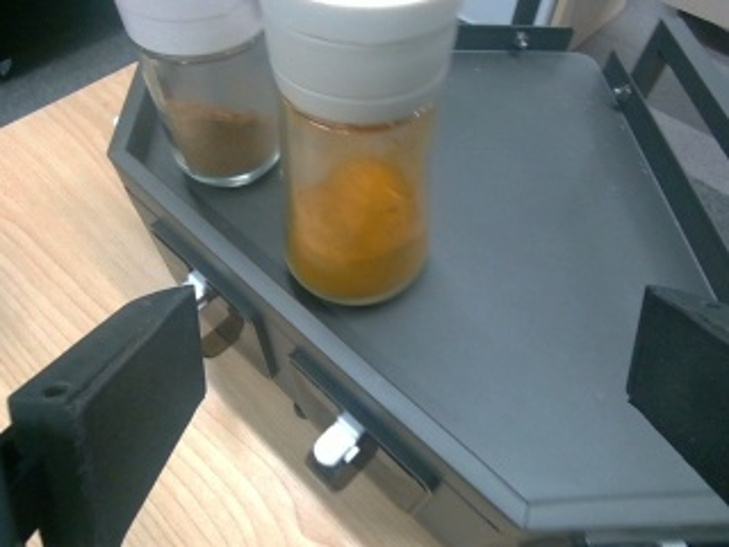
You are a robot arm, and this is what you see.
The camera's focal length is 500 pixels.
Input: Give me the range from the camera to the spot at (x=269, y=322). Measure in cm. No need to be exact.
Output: 21
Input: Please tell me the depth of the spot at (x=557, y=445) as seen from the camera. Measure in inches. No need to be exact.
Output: 7
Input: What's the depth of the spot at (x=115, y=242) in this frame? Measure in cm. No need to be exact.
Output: 37
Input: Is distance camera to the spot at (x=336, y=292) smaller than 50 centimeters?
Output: Yes.
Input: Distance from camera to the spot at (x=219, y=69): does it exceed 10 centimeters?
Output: Yes.
